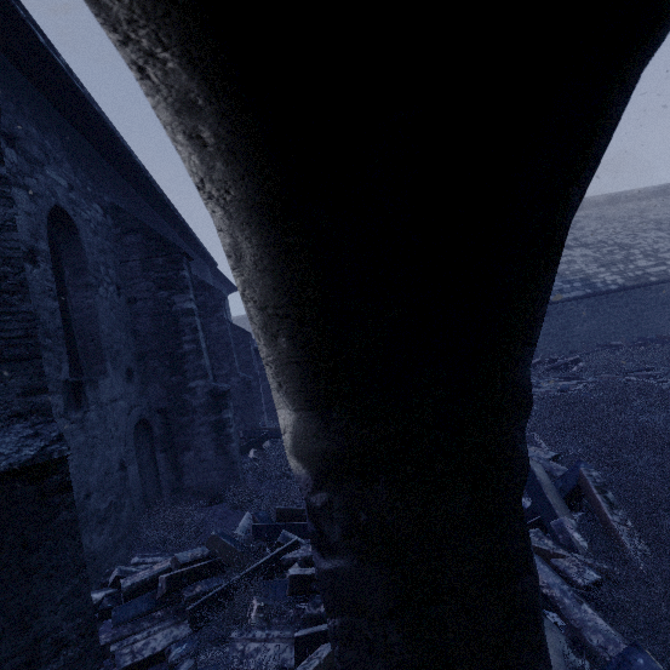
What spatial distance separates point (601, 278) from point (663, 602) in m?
19.1

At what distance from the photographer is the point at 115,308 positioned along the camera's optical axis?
700 cm

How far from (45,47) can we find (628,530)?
851 centimetres

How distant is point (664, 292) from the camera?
1780 centimetres

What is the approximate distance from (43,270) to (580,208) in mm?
27950

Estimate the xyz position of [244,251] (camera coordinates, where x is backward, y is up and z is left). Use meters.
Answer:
(-0.90, 0.19, 0.21)

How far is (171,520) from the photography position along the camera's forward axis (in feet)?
20.5

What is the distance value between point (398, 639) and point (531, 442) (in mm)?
5704

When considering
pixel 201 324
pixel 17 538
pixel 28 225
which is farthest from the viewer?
pixel 201 324

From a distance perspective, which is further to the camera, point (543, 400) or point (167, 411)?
point (543, 400)

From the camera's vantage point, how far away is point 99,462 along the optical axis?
5529mm

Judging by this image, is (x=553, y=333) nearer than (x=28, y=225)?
No

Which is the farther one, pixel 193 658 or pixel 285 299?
pixel 193 658

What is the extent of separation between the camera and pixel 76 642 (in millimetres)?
2677

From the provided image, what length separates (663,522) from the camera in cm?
361

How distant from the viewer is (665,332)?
696 inches

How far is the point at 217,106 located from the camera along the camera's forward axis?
615 millimetres

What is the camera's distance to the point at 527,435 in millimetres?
6490

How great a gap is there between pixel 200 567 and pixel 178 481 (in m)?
3.62

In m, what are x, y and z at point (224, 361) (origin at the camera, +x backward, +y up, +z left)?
(-11.89, -0.83, 3.39)

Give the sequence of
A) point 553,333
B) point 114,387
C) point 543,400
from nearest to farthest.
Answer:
point 114,387 → point 543,400 → point 553,333

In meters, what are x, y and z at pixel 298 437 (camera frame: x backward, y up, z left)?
(-1.36, -0.36, 0.13)

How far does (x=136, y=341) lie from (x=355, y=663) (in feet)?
24.2
